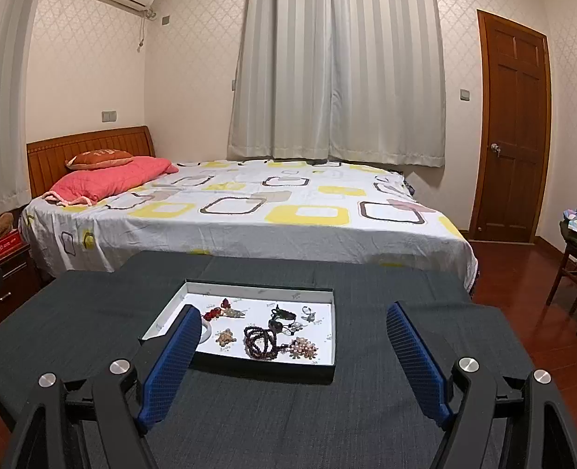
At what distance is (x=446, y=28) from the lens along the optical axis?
5.057ft

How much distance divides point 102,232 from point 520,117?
2924 mm

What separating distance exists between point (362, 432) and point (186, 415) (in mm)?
239

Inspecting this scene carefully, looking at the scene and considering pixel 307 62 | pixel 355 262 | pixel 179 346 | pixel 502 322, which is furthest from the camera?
pixel 307 62

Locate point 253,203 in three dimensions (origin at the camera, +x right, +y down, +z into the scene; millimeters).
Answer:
(-132, -117, 1063)

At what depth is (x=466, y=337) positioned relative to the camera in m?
0.433

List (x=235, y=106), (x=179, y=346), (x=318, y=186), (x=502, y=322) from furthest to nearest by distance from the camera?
(x=235, y=106) > (x=318, y=186) > (x=502, y=322) > (x=179, y=346)

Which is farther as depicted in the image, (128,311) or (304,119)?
(304,119)

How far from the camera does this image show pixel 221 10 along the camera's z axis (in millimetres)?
1811

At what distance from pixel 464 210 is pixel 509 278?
740 millimetres

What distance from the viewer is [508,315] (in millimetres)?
1193

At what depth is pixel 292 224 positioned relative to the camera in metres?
0.821

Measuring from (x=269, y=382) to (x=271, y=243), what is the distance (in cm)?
48.3

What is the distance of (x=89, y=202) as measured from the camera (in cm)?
113.9

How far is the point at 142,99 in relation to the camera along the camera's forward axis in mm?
2153

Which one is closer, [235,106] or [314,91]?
[314,91]

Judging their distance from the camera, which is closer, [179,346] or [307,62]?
[179,346]

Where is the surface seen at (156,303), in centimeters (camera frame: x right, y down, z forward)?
(-29.2, 15.2, 56.6)

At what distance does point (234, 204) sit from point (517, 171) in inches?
91.73

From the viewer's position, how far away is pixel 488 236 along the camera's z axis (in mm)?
2075

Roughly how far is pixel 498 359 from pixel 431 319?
16.6 cm

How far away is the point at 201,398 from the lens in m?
0.351

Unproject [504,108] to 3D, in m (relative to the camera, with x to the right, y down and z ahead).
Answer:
(1.762, -1.031, 1.654)
